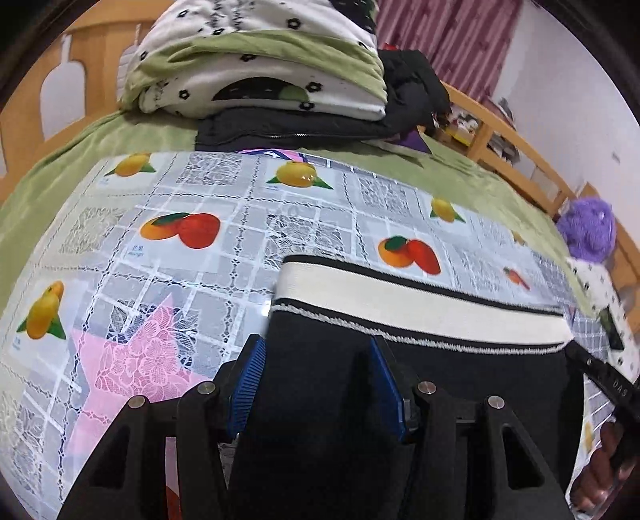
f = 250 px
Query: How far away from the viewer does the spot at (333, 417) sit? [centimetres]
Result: Depth: 10.7 centimetres.
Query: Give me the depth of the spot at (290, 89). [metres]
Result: I'd say 0.333 metres.
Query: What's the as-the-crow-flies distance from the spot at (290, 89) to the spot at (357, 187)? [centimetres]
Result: Estimated: 22.3 centimetres.
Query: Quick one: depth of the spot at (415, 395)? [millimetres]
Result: It's roughly 73 millimetres from the lens.
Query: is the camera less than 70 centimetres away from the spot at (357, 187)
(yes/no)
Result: Yes.
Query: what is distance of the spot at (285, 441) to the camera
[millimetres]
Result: That's 96 millimetres.
